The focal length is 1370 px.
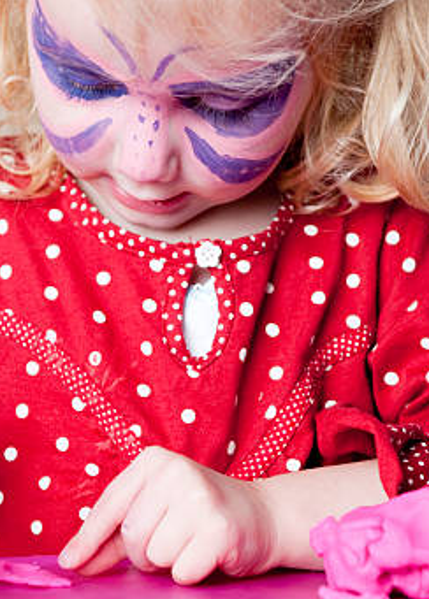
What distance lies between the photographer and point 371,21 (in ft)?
3.23

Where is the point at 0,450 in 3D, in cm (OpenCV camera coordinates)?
(-16, 12, 104)

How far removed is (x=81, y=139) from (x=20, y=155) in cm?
19

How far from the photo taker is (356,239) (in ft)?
3.47

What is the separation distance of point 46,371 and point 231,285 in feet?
0.50

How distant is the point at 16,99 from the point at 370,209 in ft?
0.95

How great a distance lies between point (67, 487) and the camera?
102 cm

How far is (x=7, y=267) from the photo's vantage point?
1033 millimetres

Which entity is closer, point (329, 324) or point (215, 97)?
point (215, 97)

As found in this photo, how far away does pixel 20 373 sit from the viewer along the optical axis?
3.36ft

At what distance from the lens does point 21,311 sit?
1.03m

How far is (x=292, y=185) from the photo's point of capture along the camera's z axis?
3.42 feet

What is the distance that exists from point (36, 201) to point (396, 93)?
0.28 meters

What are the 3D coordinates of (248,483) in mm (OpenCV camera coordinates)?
(21, 115, 856)

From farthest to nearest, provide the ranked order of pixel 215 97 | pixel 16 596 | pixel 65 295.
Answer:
pixel 65 295
pixel 215 97
pixel 16 596

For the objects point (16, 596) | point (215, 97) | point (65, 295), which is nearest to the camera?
point (16, 596)

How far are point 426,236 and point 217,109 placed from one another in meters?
0.26

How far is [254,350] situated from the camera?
3.38ft

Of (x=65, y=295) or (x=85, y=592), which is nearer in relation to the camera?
(x=85, y=592)

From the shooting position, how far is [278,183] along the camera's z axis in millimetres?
1051

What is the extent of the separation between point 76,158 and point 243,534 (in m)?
0.28

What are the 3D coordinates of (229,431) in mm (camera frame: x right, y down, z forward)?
(11, 97, 1010)

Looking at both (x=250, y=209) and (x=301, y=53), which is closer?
(x=301, y=53)
